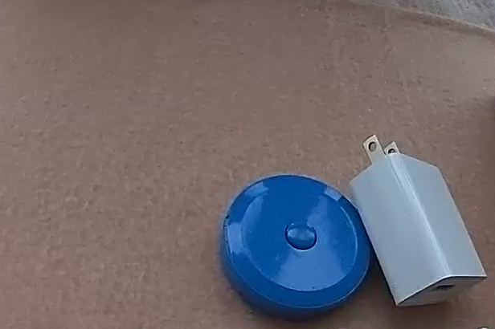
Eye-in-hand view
<question>If the white charger is tapped gently on its right side as the camera sees it, so it shifts a bit, are the blue round disc and the white charger closer together or further apart afterwards?</question>
<answer>closer together</answer>
<question>Would pushing the blue round disc toward the white charger send it rightward in this image?</question>
<answer>yes</answer>
